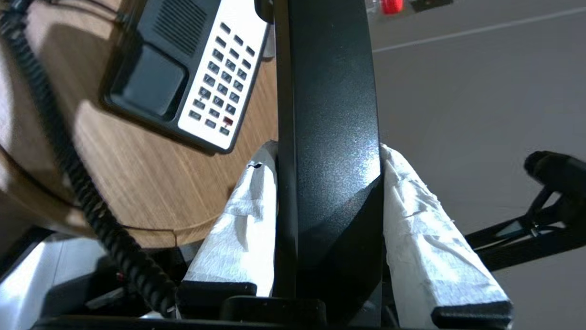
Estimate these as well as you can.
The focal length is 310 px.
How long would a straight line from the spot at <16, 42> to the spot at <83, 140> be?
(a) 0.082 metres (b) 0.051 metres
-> a
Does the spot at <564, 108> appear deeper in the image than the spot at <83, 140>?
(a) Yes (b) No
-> a
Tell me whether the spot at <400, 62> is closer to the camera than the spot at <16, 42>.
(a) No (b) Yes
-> a
